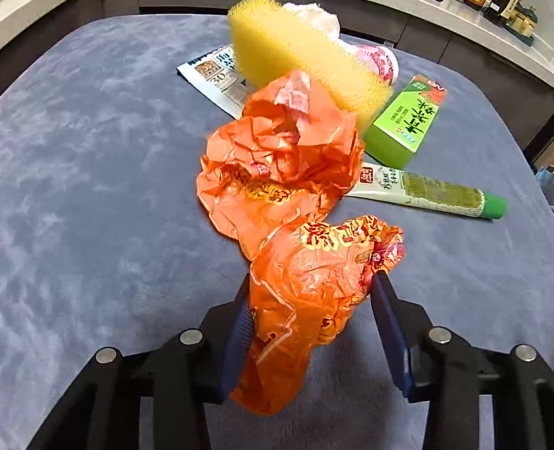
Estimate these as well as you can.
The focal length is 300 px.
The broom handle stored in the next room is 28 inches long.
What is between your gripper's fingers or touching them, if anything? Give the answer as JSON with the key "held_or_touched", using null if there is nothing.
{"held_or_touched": "crumpled orange wrapper"}
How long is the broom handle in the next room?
28 inches
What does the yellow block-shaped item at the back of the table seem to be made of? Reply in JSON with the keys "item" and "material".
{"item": "yellow block", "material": "sponge or foam"}
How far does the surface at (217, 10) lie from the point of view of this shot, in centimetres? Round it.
50
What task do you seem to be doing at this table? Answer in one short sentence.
I seem to be clearing rubbish off the table.
